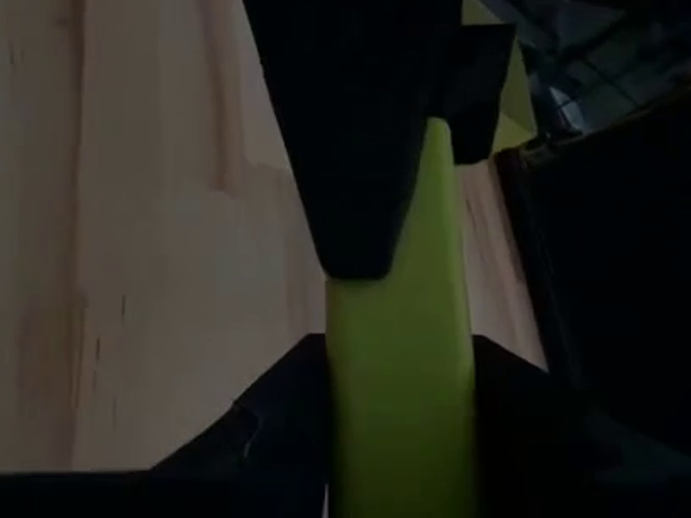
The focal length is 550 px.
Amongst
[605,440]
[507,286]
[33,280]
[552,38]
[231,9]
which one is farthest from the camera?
[552,38]

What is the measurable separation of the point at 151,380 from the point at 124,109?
0.14 meters

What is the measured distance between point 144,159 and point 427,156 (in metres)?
0.22

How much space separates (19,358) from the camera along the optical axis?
0.690 ft

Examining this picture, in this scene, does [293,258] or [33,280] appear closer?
[33,280]

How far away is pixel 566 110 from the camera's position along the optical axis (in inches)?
108.80

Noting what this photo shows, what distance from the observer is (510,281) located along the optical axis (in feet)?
1.58

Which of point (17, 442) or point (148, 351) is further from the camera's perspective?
point (148, 351)

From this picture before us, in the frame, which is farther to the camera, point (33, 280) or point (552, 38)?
point (552, 38)

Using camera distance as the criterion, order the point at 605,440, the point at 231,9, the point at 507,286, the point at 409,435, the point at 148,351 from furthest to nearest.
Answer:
the point at 507,286, the point at 231,9, the point at 148,351, the point at 409,435, the point at 605,440

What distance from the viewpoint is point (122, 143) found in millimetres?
275

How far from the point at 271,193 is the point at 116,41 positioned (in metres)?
0.12

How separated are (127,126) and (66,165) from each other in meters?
0.04

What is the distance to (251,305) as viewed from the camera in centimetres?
29.1

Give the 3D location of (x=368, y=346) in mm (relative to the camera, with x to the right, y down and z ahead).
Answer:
(4, 14, 88)

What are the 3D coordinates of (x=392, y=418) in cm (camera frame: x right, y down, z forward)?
(0.7, 2.5, 8.5)

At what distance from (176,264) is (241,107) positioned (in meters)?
0.12

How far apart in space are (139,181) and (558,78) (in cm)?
324.0

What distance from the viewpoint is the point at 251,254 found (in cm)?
30.3

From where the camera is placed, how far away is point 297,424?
69mm

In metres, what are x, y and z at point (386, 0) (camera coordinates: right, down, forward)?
(0.007, -0.043, 0.092)

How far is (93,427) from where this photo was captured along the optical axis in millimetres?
219

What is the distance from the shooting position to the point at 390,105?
9.0 cm
